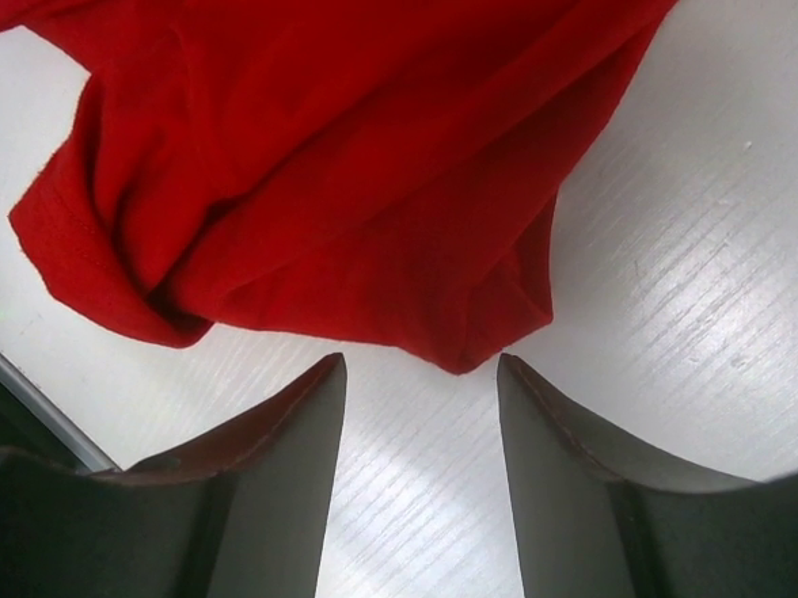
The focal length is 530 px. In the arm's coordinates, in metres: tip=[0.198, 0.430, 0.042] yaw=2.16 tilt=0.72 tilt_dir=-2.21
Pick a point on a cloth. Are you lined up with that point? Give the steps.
Cloth: at (331, 157)
Spot straight below the gripper: (444, 345)
Offset right in the picture ≈ -0.019 m
Offset up in the picture ≈ 0.058 m
Picture right, in the arm's axes = (cos(yaw), sin(yaw)) = (cos(2.16), sin(2.16)) = (-0.556, 0.831)
Picture up, in the arm's axes = (-sin(yaw), cos(yaw)) = (-0.831, -0.556)
Move = offset right × picture right + offset up × picture up = -0.019 × (-0.556, 0.831) + 0.058 × (-0.831, -0.556) = (-0.038, -0.048) m
Target = tip + move = (0.198, 0.430) + (-0.038, -0.048) = (0.160, 0.382) m
Distance to move = √((-0.038)² + (-0.048)²) = 0.061 m
Lined up (within 0.02 m)? 0.061 ≥ 0.02, so no
